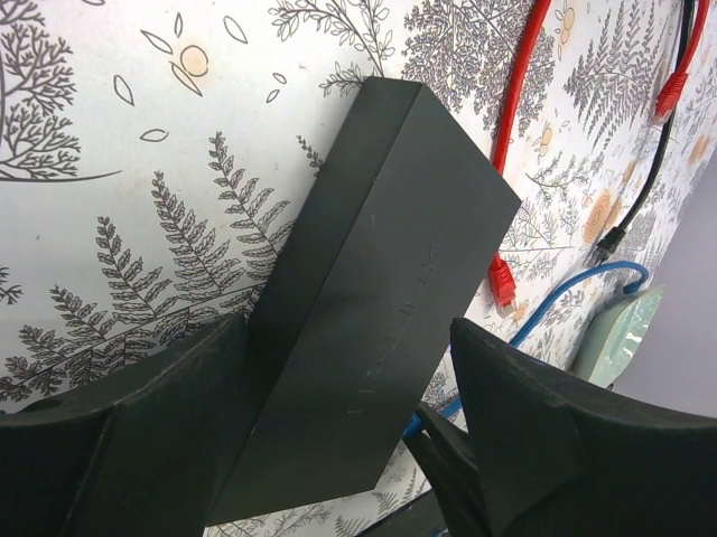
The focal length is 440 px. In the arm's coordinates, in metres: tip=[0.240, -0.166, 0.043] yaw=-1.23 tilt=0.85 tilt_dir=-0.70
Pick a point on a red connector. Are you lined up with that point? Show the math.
Red connector: at (670, 94)
Where the gripper would land if lowered vertically: (342, 323)
Error right in the picture ≈ 0.352 m
Error up in the picture ≈ 0.050 m
Picture right, in the arm's axes = (cos(yaw), sin(yaw)) = (cos(-1.23), sin(-1.23)) = (0.334, -0.942)
Picture up, in the arm's axes = (-sin(yaw), cos(yaw)) = (0.942, 0.334)
Move = error right × picture right + error up × picture up = 0.352 × (0.334, -0.942) + 0.050 × (0.942, 0.334) = (0.165, -0.315) m
Goal = tip + move = (0.240, -0.166) + (0.165, -0.315) = (0.405, -0.481) m
Distance to move = √(0.165² + (-0.315)²) = 0.356 m
Lined up (within 0.02 m)? 0.356 ≥ 0.02, so no
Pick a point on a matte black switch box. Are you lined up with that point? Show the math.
Matte black switch box: at (407, 215)
Where the gripper would land if lowered vertically: (342, 323)
Error right in the picture ≈ 0.028 m
Error up in the picture ≈ 0.032 m
Picture right, in the arm's axes = (cos(yaw), sin(yaw)) = (cos(-1.23), sin(-1.23)) = (0.334, -0.942)
Picture up, in the arm's axes = (-sin(yaw), cos(yaw)) = (0.942, 0.334)
Move = error right × picture right + error up × picture up = 0.028 × (0.334, -0.942) + 0.032 × (0.942, 0.334) = (0.039, -0.016) m
Goal = tip + move = (0.240, -0.166) + (0.039, -0.016) = (0.279, -0.182) m
Distance to move = √(0.039² + (-0.016)²) = 0.042 m
Lined up (within 0.02 m)? 0.042 ≥ 0.02, so no
